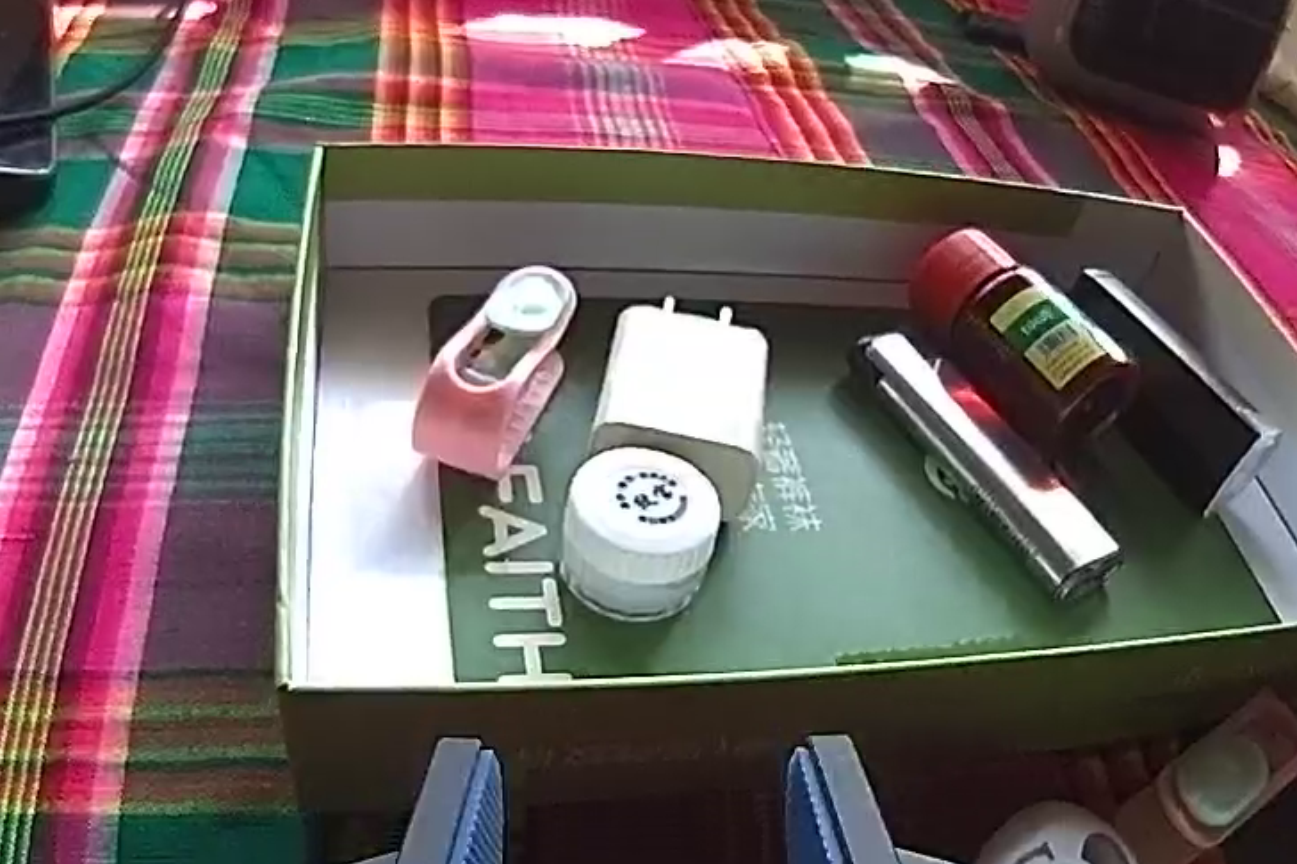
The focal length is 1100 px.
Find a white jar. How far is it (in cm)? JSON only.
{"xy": [644, 529], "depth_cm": 18.6}
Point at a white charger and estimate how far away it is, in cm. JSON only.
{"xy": [685, 392], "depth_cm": 21.2}
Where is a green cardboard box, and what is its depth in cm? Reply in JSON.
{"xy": [818, 695], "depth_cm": 15.5}
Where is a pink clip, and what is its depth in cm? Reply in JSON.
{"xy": [492, 366], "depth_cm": 21.4}
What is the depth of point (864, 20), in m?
0.446
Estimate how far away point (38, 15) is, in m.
0.324
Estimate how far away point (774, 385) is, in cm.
25.0
